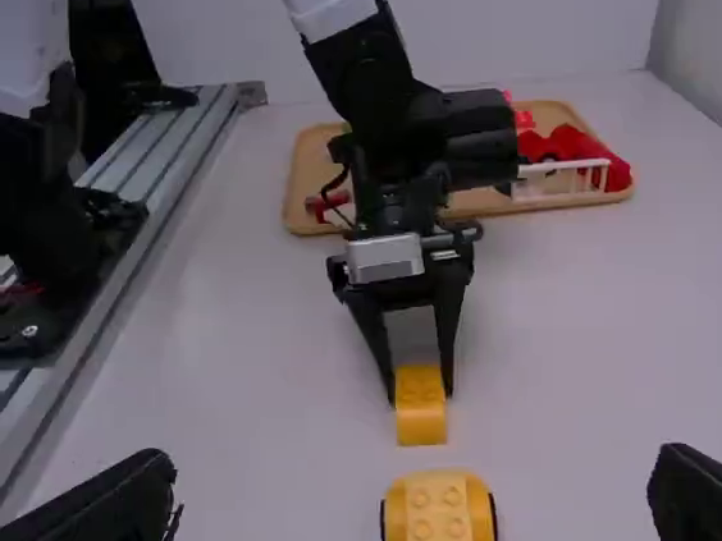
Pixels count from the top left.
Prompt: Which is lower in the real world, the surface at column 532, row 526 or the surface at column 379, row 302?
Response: It's the surface at column 532, row 526.

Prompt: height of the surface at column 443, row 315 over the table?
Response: It's 0.056 meters up.

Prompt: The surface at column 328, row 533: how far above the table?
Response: Its height is 0.000 meters.

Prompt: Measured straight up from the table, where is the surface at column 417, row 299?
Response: Its height is 0.053 meters.

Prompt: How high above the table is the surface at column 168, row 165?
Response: Its height is 0.033 meters.

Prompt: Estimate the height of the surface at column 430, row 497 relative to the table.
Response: Its height is 0.039 meters.

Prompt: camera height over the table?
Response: It's 0.289 meters up.

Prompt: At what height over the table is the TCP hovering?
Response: The drop is 0.200 meters.

